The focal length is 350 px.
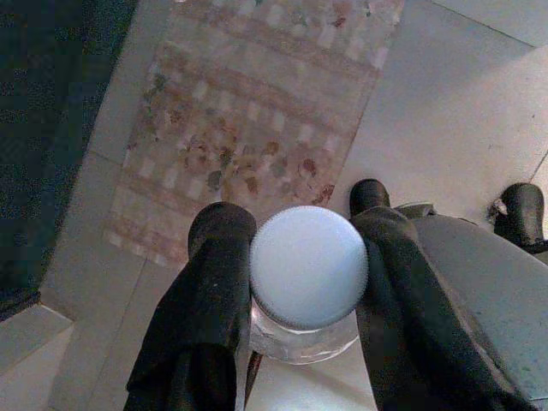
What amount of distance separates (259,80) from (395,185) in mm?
307

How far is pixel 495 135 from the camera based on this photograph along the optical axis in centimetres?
59.2

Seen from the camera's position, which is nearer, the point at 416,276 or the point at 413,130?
the point at 416,276

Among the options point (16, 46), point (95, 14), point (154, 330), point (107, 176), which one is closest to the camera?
point (154, 330)

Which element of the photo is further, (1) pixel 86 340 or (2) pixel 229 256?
(1) pixel 86 340

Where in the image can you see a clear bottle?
(300, 342)

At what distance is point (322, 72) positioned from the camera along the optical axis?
0.61 meters

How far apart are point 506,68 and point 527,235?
0.922 feet

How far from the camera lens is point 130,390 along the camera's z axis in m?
0.06

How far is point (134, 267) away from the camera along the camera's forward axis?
0.71 metres

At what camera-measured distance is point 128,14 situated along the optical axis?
2.023ft

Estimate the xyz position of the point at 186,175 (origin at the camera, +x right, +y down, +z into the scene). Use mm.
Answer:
(-172, -55, 666)

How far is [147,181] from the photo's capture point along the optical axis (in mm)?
676

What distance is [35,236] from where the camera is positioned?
2.217 feet

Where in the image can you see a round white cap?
(307, 265)

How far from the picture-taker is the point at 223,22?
616 mm

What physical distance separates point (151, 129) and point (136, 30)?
179mm

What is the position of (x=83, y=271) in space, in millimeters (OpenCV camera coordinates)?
(-402, 139, 725)

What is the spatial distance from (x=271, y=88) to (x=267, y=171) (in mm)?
148
